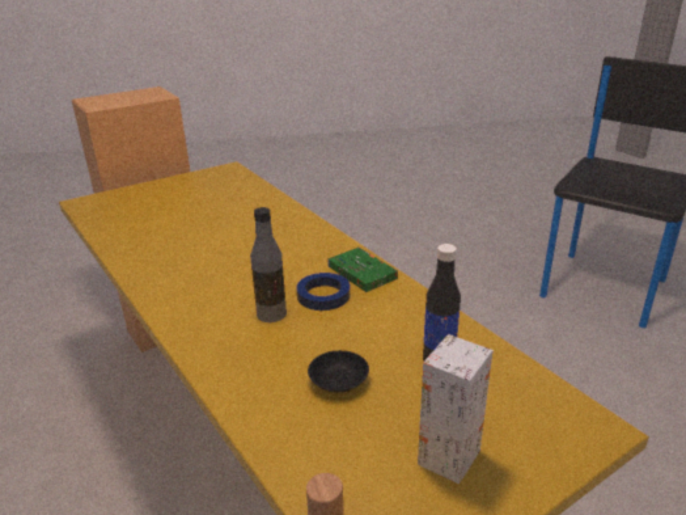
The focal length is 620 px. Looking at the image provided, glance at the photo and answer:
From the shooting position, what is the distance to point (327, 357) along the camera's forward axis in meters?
1.117

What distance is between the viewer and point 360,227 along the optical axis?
9.776 ft

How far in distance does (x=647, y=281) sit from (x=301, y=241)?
1.672 m

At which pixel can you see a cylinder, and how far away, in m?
[325, 510], 0.769 m

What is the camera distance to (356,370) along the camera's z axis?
1.101 metres

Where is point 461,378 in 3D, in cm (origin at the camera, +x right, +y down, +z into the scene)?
(15.3, 15.6, 79.6)

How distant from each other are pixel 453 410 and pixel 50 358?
5.772 ft

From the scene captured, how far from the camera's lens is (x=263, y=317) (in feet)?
4.084

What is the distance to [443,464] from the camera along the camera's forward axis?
887 mm

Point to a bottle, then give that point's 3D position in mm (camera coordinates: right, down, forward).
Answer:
[267, 270], at (-142, 25, 1189)

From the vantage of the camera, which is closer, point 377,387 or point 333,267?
point 377,387

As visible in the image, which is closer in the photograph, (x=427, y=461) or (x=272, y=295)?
(x=427, y=461)

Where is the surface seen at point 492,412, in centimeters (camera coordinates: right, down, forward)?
(24.7, 25.5, 101.0)

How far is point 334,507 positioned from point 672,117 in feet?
6.820

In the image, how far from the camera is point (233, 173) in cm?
193.8

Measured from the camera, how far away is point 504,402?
3.373 ft

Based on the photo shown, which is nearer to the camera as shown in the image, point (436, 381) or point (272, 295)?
point (436, 381)

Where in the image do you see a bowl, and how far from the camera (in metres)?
(338, 371), 1.105 metres

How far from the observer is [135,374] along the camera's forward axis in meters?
2.080

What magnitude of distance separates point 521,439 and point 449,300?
0.819 ft
